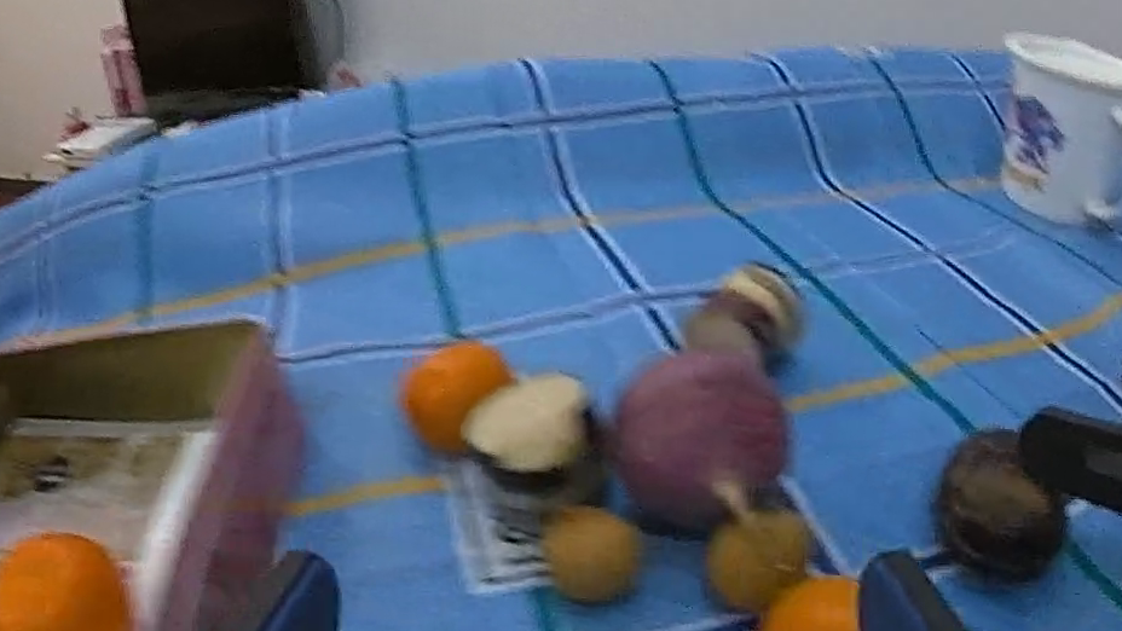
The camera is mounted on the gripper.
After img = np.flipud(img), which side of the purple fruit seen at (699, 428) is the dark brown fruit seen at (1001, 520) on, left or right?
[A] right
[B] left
A
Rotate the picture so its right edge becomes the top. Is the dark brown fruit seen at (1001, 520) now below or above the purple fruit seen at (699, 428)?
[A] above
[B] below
A
